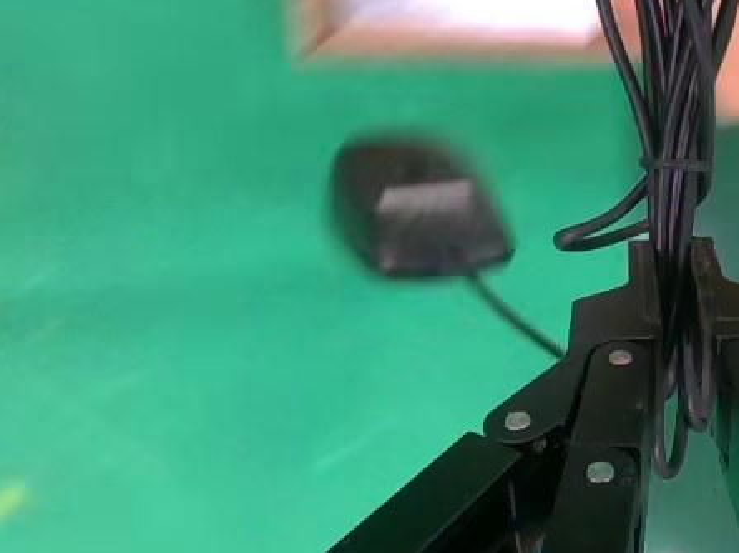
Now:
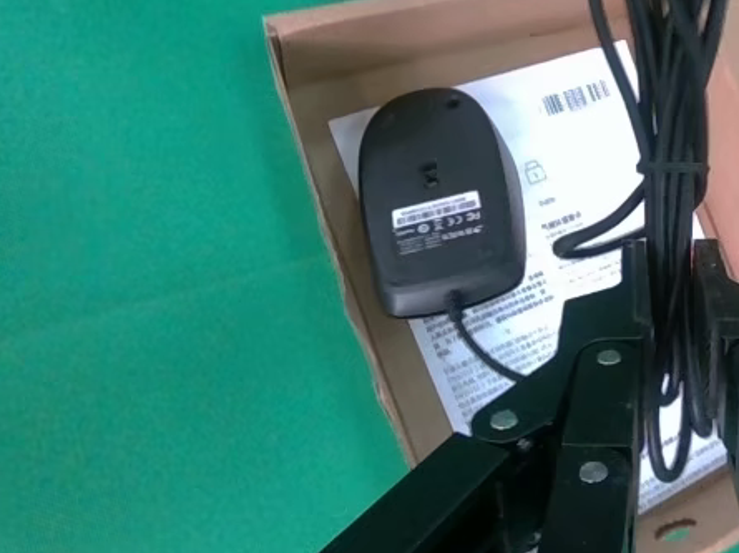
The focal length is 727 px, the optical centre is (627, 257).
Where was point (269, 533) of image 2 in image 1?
out of view
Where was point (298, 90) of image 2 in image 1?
out of view
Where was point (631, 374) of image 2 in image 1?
on the gripper
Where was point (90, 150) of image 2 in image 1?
out of view
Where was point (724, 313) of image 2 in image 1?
on the gripper
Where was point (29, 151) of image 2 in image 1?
out of view
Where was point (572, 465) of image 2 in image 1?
on the gripper
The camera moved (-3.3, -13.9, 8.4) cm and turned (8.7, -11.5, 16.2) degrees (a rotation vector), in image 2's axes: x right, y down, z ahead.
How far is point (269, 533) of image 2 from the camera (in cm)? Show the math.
In image 1: out of view, so can't triangulate
Estimated depth ≈ 27.1 cm
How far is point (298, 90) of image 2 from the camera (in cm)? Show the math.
In image 1: out of view, so can't triangulate
Estimated depth ≈ 30.1 cm
